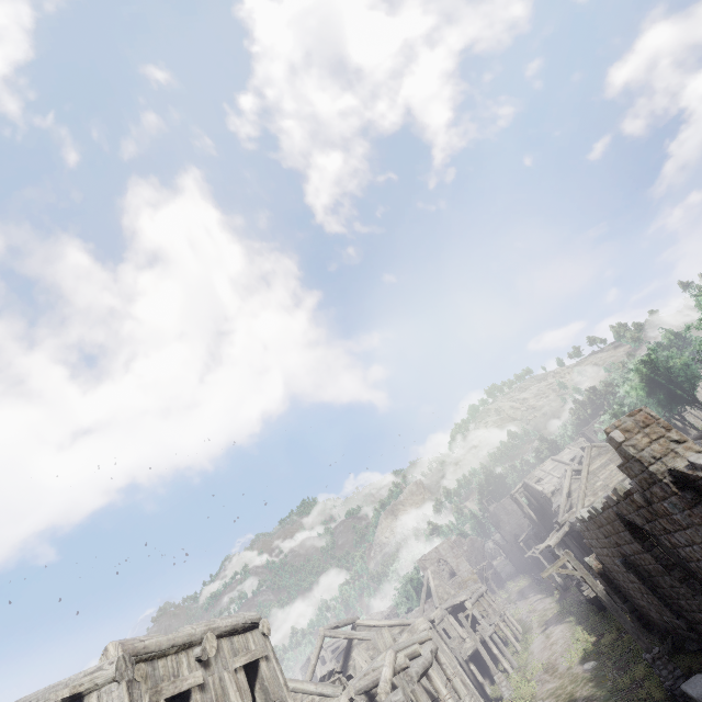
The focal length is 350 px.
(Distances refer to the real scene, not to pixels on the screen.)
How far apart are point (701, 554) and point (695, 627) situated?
6.24 m

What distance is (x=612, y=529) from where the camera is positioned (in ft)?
45.6

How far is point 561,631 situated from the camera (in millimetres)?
26516

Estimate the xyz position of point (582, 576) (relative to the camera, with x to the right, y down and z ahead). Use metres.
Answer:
(9.13, 8.87, 13.81)

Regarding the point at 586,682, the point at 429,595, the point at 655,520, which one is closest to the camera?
the point at 655,520

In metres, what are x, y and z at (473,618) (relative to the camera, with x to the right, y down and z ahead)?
(12.62, 27.56, 36.22)

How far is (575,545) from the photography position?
30.8 meters

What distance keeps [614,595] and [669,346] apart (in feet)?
194

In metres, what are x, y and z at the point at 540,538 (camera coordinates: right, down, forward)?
(25.84, 25.54, 47.94)

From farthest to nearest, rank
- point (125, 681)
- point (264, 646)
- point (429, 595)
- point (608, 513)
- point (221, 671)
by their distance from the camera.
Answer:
point (429, 595) > point (608, 513) > point (264, 646) > point (221, 671) > point (125, 681)

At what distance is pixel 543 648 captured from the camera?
25500mm

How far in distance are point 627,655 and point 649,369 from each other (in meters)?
26.7

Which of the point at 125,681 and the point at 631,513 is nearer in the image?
the point at 125,681

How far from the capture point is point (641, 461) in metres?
8.91

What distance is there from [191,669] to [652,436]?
39.3 feet

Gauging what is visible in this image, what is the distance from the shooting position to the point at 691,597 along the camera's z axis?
1189 cm

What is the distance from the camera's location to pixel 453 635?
29.7 m

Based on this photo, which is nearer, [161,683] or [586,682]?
[161,683]

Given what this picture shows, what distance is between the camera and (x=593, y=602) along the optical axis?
992 inches

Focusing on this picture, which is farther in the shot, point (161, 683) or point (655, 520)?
point (655, 520)

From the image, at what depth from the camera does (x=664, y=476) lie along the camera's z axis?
8609 millimetres

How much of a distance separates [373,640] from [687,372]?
33.0 metres

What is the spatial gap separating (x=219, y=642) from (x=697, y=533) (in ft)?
38.5
